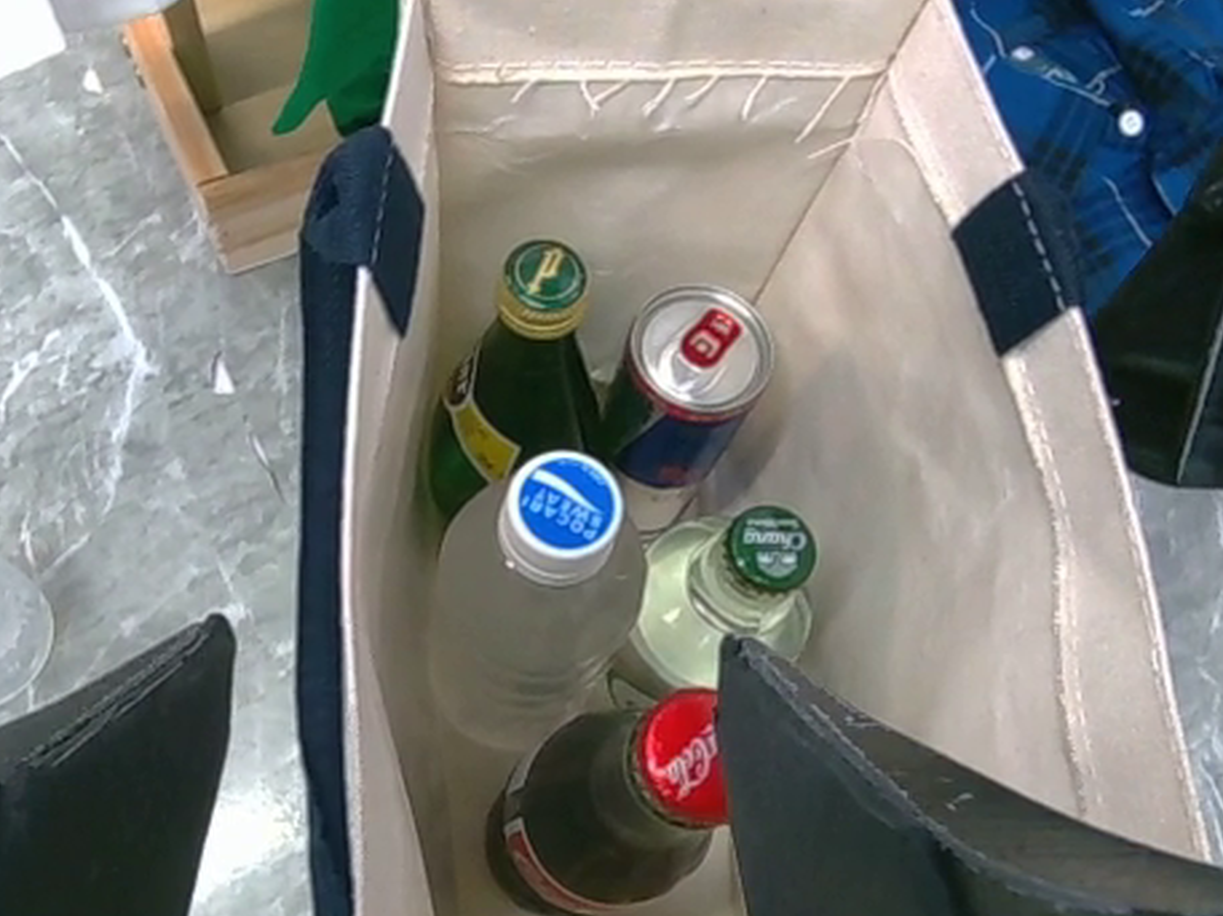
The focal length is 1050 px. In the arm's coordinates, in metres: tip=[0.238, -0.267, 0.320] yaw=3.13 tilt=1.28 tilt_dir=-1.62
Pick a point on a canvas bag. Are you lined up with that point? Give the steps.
Canvas bag: at (782, 140)
Going straight down, the gripper lands at: (415, 856)
Gap right in the image ≈ 0.094 m
Gap up in the image ≈ 0.186 m
Image right, in the arm's axes = (cos(yaw), sin(yaw)) = (cos(3.13), sin(3.13)) = (-1.000, 0.012)
Image up, in the arm's axes = (-sin(yaw), cos(yaw)) = (-0.012, -1.000)
Move = gap right × image right + gap up × image up = 0.094 × (-1.000, 0.012) + 0.186 × (-0.012, -1.000) = (-0.096, -0.185) m
Goal = tip + move = (0.238, -0.267) + (-0.096, -0.185) = (0.142, -0.452) m
Length of the move = √((-0.096)² + (-0.185)²) = 0.208 m
Lined up (within 0.02 m)? 0.208 ≥ 0.02, so no
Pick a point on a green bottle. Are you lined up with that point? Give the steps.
Green bottle: at (515, 403)
Going straight down, the gripper lands at: (415, 856)
Gap right in the image ≈ 0.023 m
Gap up in the image ≈ 0.136 m
Image right, in the arm's axes = (cos(yaw), sin(yaw)) = (cos(3.13), sin(3.13)) = (-1.000, 0.012)
Image up, in the arm's axes = (-sin(yaw), cos(yaw)) = (-0.012, -1.000)
Move = gap right × image right + gap up × image up = 0.023 × (-1.000, 0.012) + 0.136 × (-0.012, -1.000) = (-0.025, -0.136) m
Goal = tip + move = (0.238, -0.267) + (-0.025, -0.136) = (0.213, -0.403) m
Length of the move = √((-0.025)² + (-0.136)²) = 0.138 m
Lined up (within 0.02 m)? 0.138 ≥ 0.02, so no
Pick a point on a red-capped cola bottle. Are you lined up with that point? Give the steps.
Red-capped cola bottle: at (606, 818)
Going straight down, the gripper lands at: (415, 856)
Gap right in the image ≈ 0.039 m
Gap up in the image ≈ -0.009 m, ignoring height (the point only appears above the landing spot because of the viewpoint)
Image right, in the arm's axes = (cos(yaw), sin(yaw)) = (cos(3.13), sin(3.13)) = (-1.000, 0.012)
Image up, in the arm's axes = (-sin(yaw), cos(yaw)) = (-0.012, -1.000)
Move = gap right × image right + gap up × image up = 0.039 × (-1.000, 0.012) + (-0.009) × (-0.012, -1.000) = (-0.039, 0.009) m
Goal = tip + move = (0.238, -0.267) + (-0.039, 0.009) = (0.199, -0.258) m
Length of the move = √((-0.039)² + 0.009²) = 0.040 m
Lined up (within 0.02 m)? 0.040 ≥ 0.02, so no
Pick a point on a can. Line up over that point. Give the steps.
Can: at (699, 349)
Going straight down, the gripper lands at: (415, 856)
Gap right in the image ≈ 0.089 m
Gap up in the image ≈ 0.164 m
Image right, in the arm's axes = (cos(yaw), sin(yaw)) = (cos(3.13), sin(3.13)) = (-1.000, 0.012)
Image up, in the arm's axes = (-sin(yaw), cos(yaw)) = (-0.012, -1.000)
Move = gap right × image right + gap up × image up = 0.089 × (-1.000, 0.012) + 0.164 × (-0.012, -1.000) = (-0.091, -0.163) m
Goal = tip + move = (0.238, -0.267) + (-0.091, -0.163) = (0.147, -0.430) m
Length of the move = √((-0.091)² + (-0.163)²) = 0.187 m
Lined up to begin with (within 0.02 m)? 0.187 ≥ 0.02, so no
